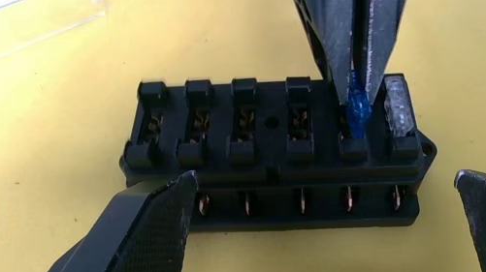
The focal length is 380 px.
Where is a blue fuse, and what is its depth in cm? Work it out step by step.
Pixel: (359, 105)
Edge pixels: (358, 81), (358, 137)
Span in pixels = 137 - 81 = 56 px
Real span ≈ 1.6 cm
Distance from the camera = focal length * real span / span in pixels = 380 * 1.6 / 56 = 10.9 cm
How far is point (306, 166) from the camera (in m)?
0.110
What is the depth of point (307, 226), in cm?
12.3
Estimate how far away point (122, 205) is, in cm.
7.1
